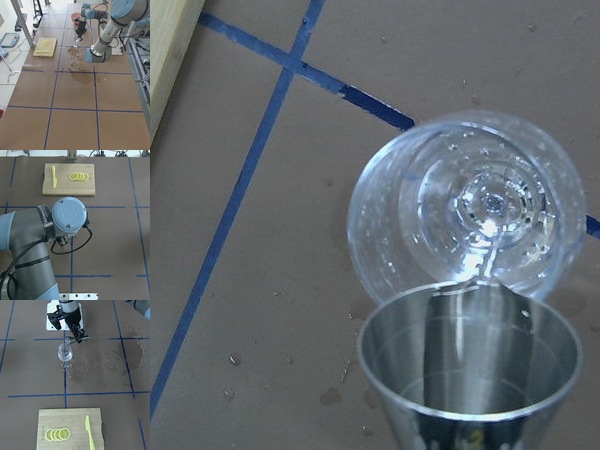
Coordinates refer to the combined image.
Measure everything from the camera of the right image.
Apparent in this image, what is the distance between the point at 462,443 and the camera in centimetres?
17.3

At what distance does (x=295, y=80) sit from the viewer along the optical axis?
370 millimetres

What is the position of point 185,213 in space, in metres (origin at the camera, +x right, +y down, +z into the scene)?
(-0.150, -0.009, 0.418)

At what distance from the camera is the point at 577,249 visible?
1.024ft

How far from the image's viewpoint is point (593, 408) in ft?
1.06

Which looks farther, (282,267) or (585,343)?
(282,267)

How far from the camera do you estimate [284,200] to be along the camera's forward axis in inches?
15.15

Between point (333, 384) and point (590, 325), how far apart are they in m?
0.19

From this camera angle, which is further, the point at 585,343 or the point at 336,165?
the point at 336,165

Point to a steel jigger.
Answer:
(471, 399)

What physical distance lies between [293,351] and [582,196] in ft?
0.80

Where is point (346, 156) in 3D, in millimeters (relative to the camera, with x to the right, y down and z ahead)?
(-20, -49, 363)

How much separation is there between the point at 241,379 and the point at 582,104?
329 millimetres

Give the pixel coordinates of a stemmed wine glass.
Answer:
(464, 207)

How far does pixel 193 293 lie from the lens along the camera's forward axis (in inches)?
16.74

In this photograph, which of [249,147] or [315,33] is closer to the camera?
[315,33]

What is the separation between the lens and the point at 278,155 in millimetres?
382

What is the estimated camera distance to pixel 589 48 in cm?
29.7

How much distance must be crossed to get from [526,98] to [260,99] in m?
0.19
